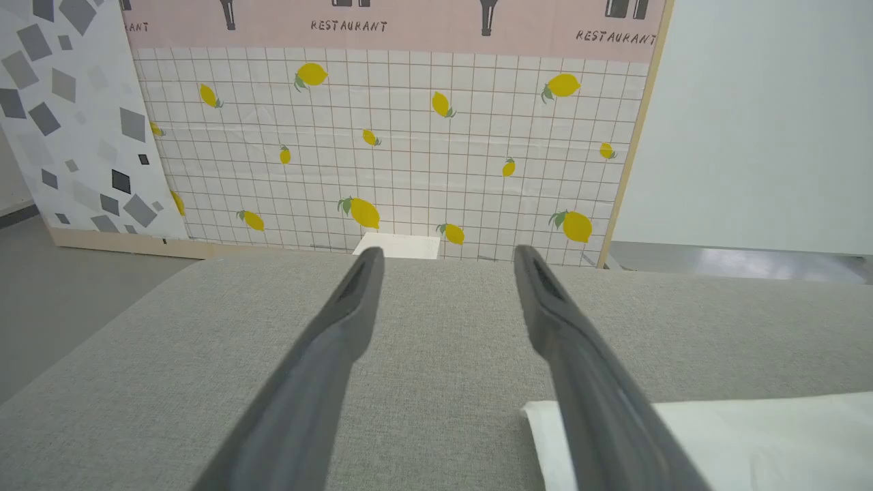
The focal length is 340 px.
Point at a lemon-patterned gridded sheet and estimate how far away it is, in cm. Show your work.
Pixel: (329, 145)
Opposite edges: (156, 140), (623, 164)
Size in the image = √((623 − 156)² + (164 − 140)²) = 468 px
True size ≈ 125.6 cm
Distance from the camera = focal length × true size ÷ size in the image = 340 × 125.6 ÷ 468 = 91.2 cm
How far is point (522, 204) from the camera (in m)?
0.911
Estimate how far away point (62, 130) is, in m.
0.918
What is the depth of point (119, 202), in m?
1.020
